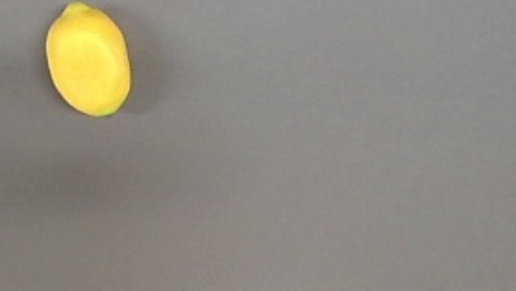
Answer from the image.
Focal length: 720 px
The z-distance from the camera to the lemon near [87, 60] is 54.4 centimeters.
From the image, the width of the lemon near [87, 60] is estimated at 6.4 centimeters.
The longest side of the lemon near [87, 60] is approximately 9.0 centimeters.
